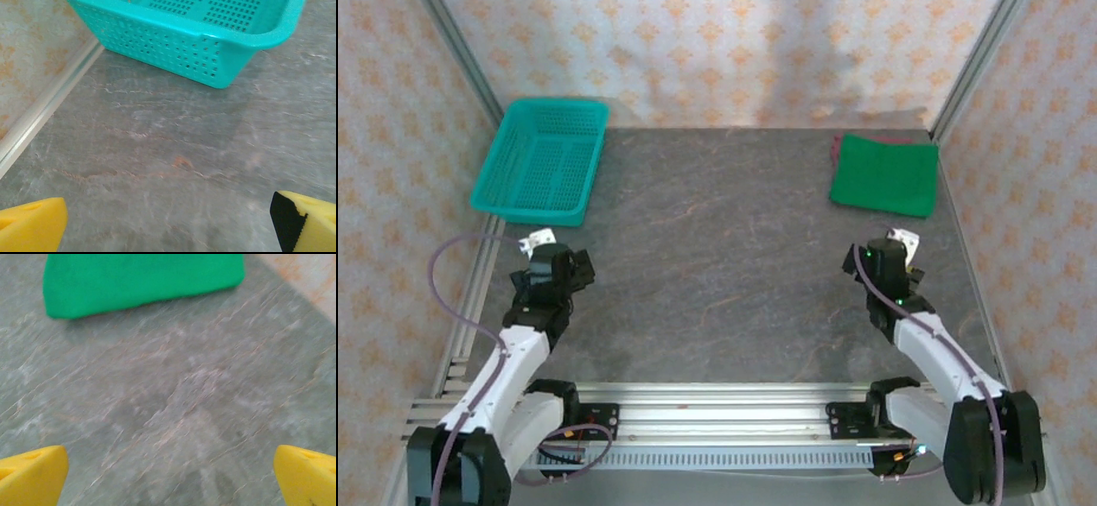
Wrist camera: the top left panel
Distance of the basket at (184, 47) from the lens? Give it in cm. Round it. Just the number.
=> 21
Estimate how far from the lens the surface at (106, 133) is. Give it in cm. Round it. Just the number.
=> 24
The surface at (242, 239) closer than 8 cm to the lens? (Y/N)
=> N
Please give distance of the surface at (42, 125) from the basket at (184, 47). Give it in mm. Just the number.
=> 190
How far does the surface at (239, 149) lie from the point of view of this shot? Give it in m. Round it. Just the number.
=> 0.22
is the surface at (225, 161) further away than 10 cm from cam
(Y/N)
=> Y
